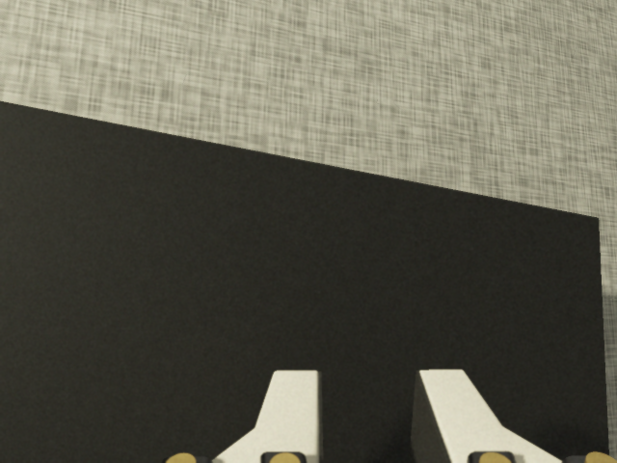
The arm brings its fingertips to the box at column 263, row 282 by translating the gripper 24 millimeters to the left, 15 millimeters up and 31 millimeters forward.
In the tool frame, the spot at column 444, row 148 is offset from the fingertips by 56 millimeters to the right, 30 millimeters up and 157 millimeters forward.
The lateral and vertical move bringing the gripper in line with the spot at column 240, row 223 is 30 millimeters to the left and 30 millimeters up.
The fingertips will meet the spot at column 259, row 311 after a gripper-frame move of 25 millimeters to the left, 9 millimeters up and 27 millimeters forward.
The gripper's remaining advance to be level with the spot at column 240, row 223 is 36 millimeters.
